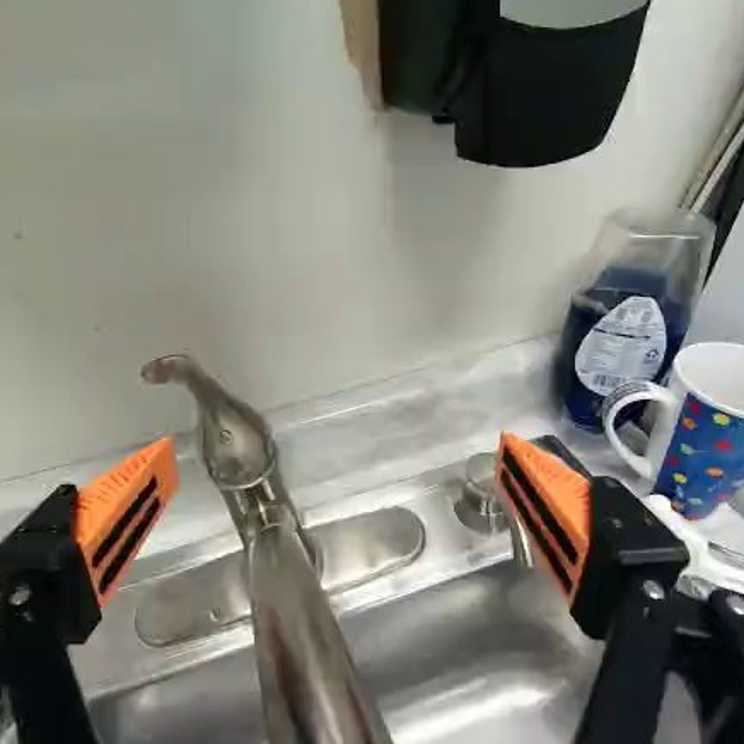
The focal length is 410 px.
> Tap the soap bottle @ (x=632, y=304) on its right side, camera view. Does the soap bottle @ (x=632, y=304) end up closer or farther, relative to the faucet?
(a) farther
(b) closer
(b)
> Which side of the soap bottle @ (x=632, y=304), left or right from the camera's view, is farther from the faucet for a hand to reach in?
(a) left
(b) right
(b)
